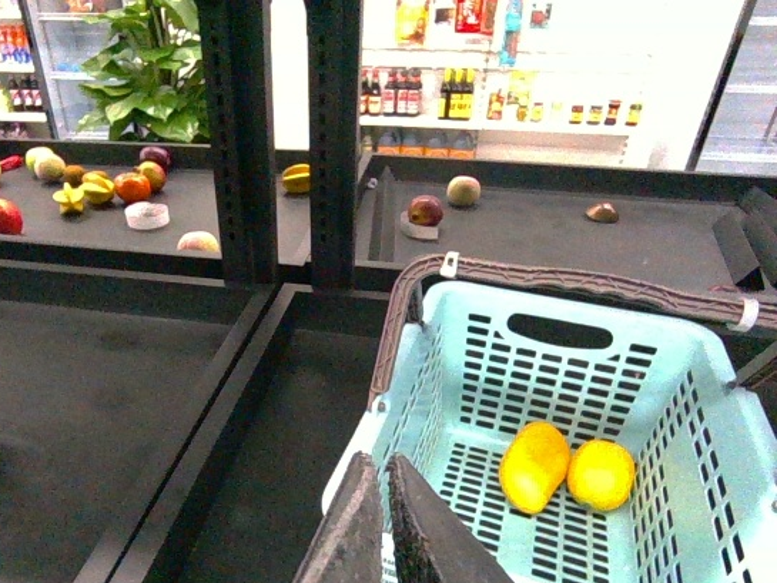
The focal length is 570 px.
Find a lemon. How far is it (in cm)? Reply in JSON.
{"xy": [600, 473], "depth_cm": 57.3}
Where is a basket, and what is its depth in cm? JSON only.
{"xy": [496, 359], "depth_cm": 64.1}
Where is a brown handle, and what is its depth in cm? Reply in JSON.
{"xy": [722, 310], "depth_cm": 37.3}
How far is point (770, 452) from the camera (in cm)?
40.4
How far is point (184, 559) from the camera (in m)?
0.541
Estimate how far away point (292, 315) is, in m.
0.894
